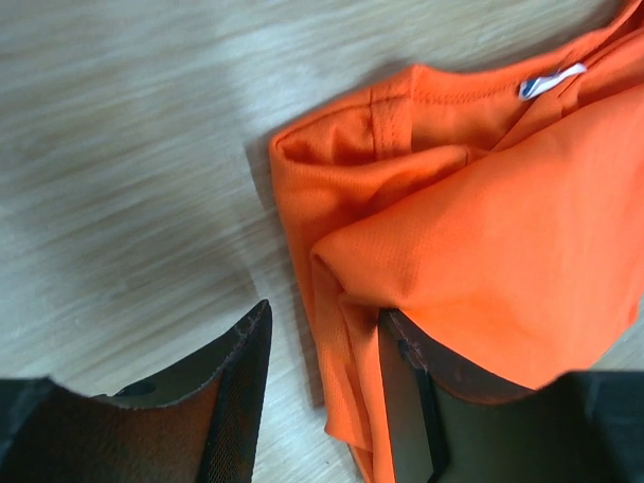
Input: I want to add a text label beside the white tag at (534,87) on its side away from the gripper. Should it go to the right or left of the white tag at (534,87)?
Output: right
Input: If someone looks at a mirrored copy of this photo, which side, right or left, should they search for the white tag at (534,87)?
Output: left
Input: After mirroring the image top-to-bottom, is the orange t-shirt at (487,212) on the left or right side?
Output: right
